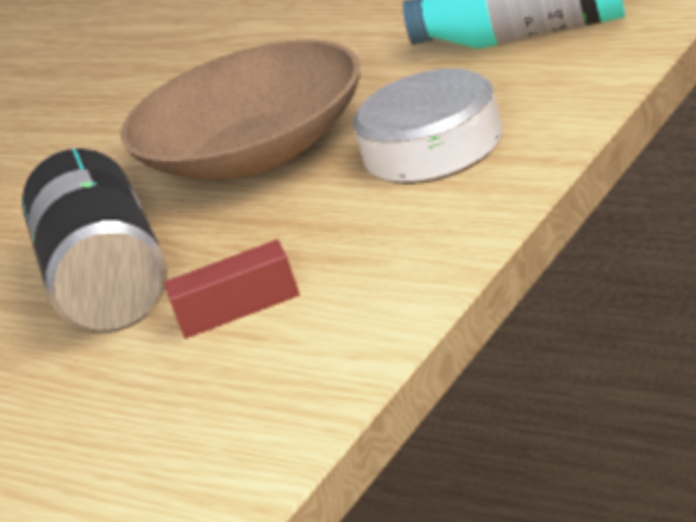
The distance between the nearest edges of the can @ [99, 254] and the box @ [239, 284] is 1 centimetre.
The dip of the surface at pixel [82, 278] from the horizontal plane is 90 degrees.
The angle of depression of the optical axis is 29 degrees.
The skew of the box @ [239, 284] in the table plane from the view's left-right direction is 14 degrees.
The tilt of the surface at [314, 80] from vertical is 51 degrees.
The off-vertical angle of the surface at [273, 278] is 0 degrees.
